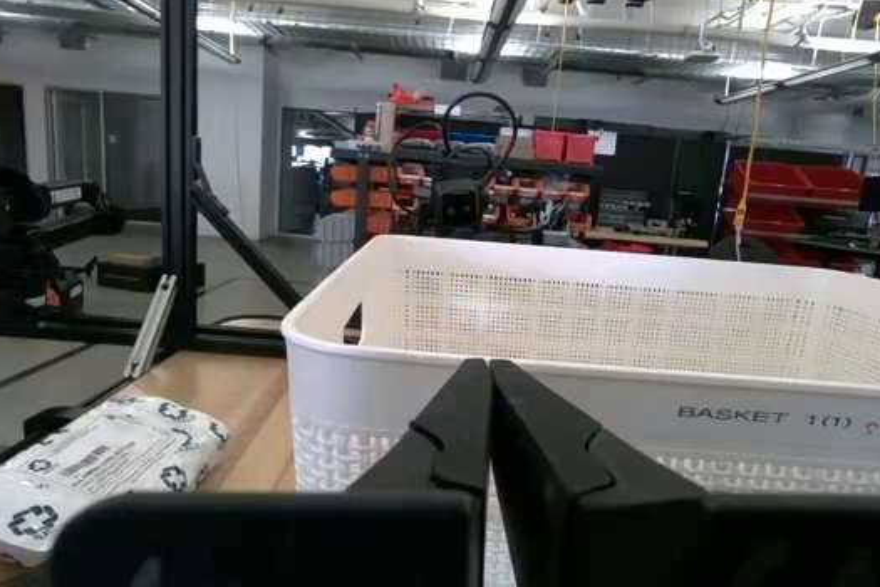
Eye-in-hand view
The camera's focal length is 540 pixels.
Prompt: Need the left-right offset of the white printed packet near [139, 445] wrt the fingertips. Use mm.
Response: Left: 243 millimetres.

